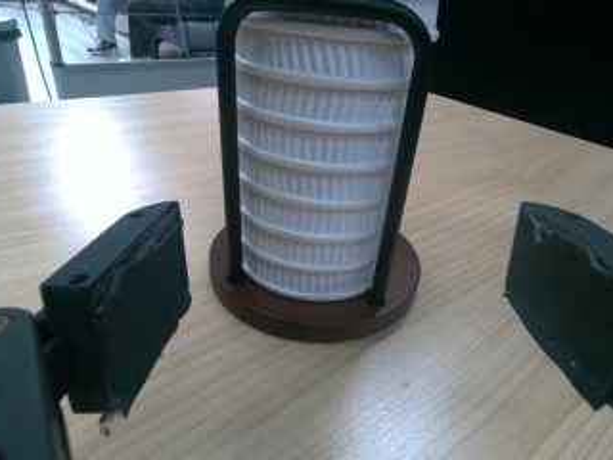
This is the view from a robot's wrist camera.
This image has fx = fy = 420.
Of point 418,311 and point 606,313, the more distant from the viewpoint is point 418,311.
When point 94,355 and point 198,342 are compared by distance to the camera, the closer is point 94,355.
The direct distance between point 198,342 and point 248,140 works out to 85 mm.
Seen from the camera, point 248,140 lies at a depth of 159 mm.
